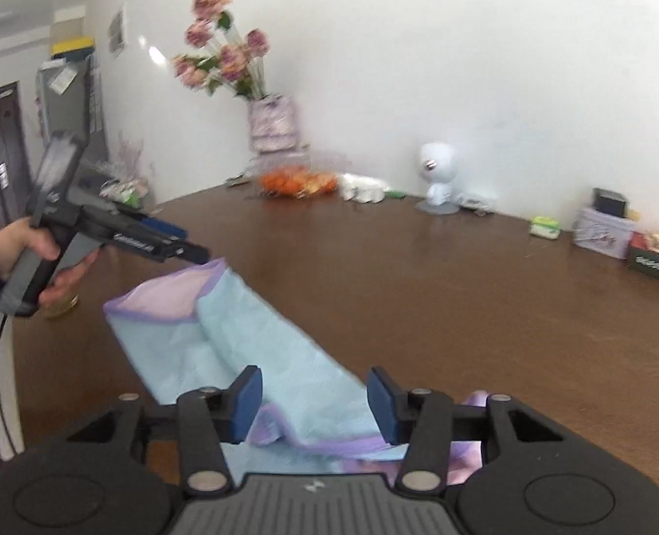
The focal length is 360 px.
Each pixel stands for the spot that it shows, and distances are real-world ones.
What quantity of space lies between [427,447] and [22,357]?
0.470 metres

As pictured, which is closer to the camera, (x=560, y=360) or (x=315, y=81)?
(x=560, y=360)

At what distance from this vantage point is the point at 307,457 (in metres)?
0.209

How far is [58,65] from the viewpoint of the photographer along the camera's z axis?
6.614ft

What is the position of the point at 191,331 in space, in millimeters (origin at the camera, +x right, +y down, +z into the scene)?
(-139, 63, 346)

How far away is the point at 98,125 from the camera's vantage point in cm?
244.6

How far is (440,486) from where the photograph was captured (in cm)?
5.2

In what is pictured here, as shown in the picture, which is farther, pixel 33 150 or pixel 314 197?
pixel 33 150

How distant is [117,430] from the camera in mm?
65

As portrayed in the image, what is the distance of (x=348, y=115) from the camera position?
84.8 cm

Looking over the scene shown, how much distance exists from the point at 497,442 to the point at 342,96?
903 mm

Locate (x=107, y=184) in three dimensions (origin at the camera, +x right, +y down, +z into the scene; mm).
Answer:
(-1524, -600, 2140)

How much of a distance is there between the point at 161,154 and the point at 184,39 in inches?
27.62

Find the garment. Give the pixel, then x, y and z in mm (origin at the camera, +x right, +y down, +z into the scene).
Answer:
(238, 340), at (-83, 67, 322)

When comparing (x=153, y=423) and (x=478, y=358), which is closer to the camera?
(x=153, y=423)

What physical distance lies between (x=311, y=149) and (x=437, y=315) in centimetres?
74.1

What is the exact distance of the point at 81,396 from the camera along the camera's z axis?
0.868 feet

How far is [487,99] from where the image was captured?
0.602 m
